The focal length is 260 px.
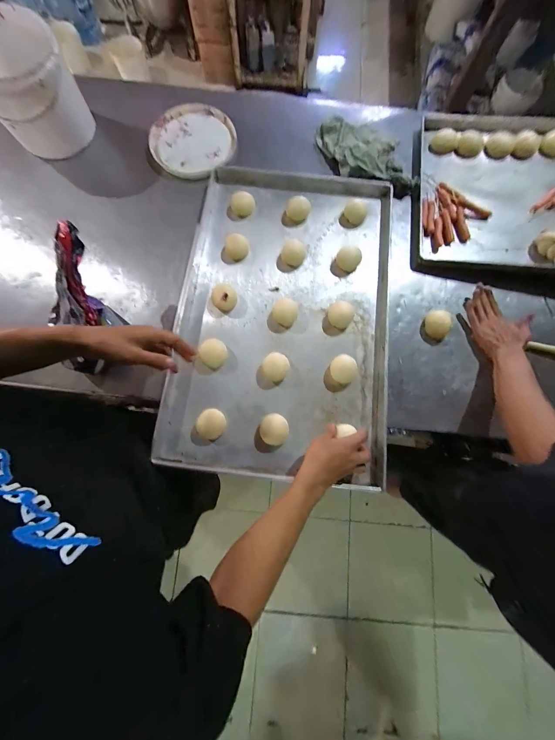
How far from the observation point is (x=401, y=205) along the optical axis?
2.148ft

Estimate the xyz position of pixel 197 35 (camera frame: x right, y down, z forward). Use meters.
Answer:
(-0.502, -2.115, 1.637)

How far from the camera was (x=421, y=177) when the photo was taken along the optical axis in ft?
2.145

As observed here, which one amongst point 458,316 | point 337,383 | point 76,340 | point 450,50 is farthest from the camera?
point 450,50

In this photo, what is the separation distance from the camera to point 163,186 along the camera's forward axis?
0.682m

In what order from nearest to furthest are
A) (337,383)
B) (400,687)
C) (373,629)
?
(337,383) → (400,687) → (373,629)

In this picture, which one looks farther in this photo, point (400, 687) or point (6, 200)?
point (400, 687)

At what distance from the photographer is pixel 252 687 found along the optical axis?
41.91 inches

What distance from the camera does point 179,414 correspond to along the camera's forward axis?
1.730 feet

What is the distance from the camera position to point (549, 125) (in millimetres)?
676

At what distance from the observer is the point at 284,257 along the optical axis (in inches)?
24.46

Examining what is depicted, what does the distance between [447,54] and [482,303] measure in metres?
2.022

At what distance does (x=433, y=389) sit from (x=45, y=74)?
3.542 ft

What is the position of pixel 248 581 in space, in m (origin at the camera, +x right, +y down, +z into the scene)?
(-0.036, 0.259, 0.318)

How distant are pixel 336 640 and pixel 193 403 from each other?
133.9 centimetres

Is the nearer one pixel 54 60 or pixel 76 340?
pixel 76 340

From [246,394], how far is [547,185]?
917 mm

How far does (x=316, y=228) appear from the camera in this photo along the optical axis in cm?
63.6

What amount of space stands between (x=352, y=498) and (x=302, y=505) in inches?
41.18

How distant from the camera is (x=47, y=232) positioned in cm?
62.3

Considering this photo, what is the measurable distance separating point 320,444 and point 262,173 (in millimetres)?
663

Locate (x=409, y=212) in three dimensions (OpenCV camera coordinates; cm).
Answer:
(33.3, -39.7, 65.2)
